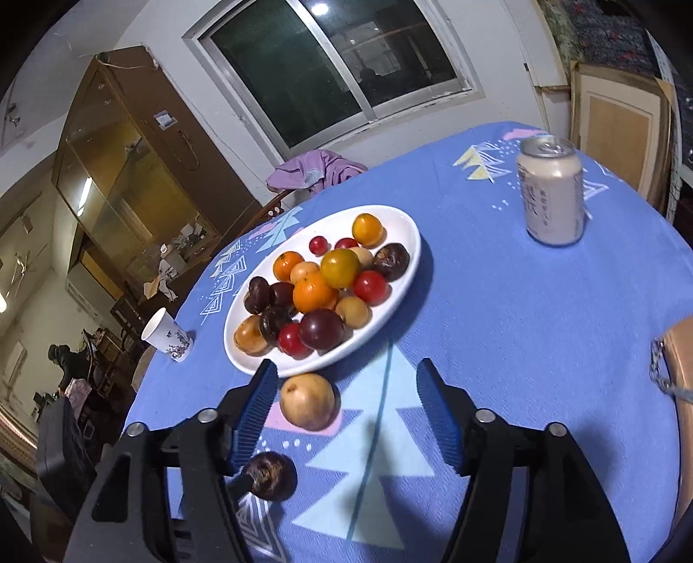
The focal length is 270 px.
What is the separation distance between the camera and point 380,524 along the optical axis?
0.122 metres

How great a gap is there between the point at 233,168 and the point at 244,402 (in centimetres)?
160.8

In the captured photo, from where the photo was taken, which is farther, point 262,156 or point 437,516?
point 262,156

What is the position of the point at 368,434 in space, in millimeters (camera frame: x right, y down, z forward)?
(15, 101, 176)

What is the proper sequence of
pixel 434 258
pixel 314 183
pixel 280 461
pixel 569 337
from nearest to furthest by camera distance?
pixel 569 337
pixel 280 461
pixel 434 258
pixel 314 183

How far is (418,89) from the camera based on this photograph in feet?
3.371

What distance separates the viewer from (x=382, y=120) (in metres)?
1.137

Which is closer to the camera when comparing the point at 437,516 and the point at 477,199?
the point at 437,516

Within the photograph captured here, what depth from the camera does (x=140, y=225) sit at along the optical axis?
1346 mm

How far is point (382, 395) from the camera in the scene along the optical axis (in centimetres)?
19.4

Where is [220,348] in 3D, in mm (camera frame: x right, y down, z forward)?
(-191, 79, 362)

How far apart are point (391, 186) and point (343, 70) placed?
1.102 m

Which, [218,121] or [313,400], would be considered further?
[218,121]

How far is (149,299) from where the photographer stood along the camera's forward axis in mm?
1390

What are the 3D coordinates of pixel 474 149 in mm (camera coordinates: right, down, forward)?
(220, -257, 379)

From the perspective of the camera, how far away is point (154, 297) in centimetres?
137.0

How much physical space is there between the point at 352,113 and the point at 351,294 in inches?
53.09

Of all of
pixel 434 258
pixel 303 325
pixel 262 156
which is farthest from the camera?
pixel 262 156

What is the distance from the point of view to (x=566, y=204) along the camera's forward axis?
15.7 cm

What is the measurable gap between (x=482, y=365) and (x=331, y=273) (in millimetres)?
151

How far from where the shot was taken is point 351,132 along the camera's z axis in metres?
1.238

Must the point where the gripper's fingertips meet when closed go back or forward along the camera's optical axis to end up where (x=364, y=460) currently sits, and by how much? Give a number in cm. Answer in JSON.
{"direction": "forward", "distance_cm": 3.3}

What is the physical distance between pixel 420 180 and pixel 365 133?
1.008 meters

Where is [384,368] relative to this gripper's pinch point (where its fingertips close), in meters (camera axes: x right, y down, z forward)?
(0.028, 0.023, 0.081)

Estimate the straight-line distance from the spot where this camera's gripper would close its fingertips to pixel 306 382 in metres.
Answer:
0.080

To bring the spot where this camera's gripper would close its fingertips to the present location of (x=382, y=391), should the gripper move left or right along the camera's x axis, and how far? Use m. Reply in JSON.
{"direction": "right", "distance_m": 0.025}

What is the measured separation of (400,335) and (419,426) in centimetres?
8.4
